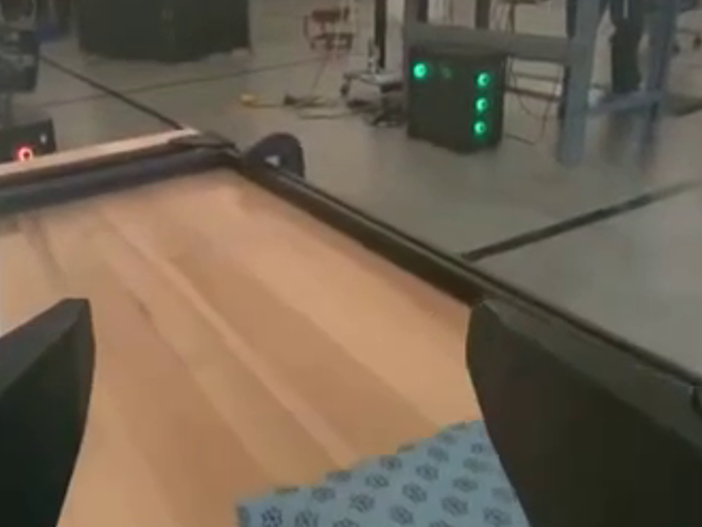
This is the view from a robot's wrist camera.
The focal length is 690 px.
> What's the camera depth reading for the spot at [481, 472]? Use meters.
0.30 metres.
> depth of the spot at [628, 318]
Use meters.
2.12 metres.
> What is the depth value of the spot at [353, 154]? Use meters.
3.46 metres.
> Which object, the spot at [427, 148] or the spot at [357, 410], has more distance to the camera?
The spot at [427, 148].
